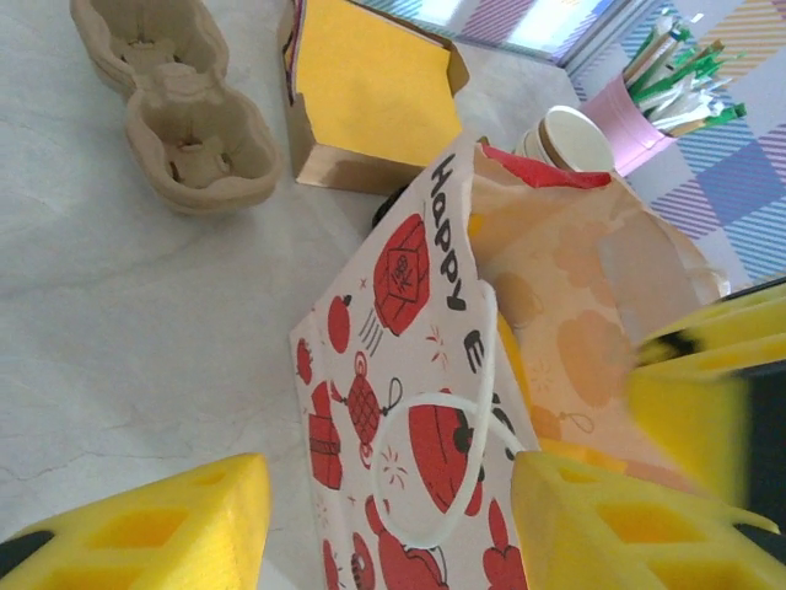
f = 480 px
| gripper-frame in-plane gripper move to the brown moulded-pulp two-cup carrier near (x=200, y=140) (inches) | left: 6, then up: 1 |
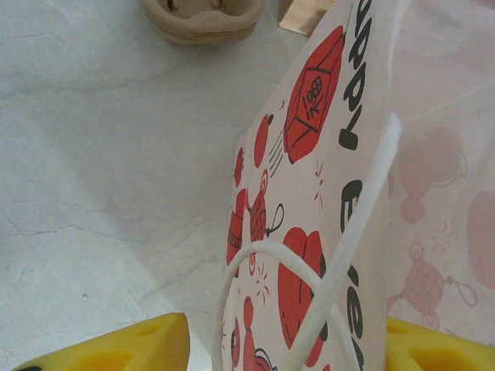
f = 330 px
| gripper-frame in-plane gripper move to the brown cup carrier (inches) | left: 3, then up: 3 |
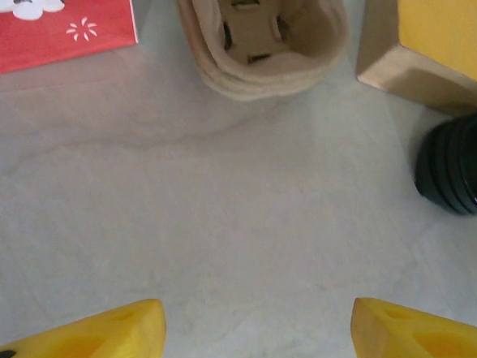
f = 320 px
| gripper-frame in-plane gripper move to the bag near (x=42, y=32) (inches) | left: 5, then up: 3 |
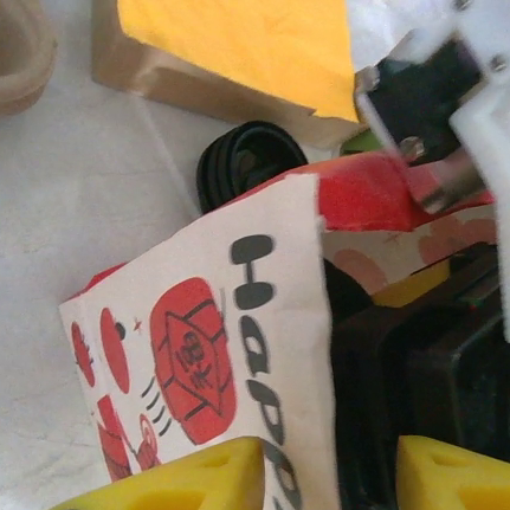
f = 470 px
| gripper-frame in-plane gripper move to the brown cup carrier (inches) | left: 6, then up: 3 |
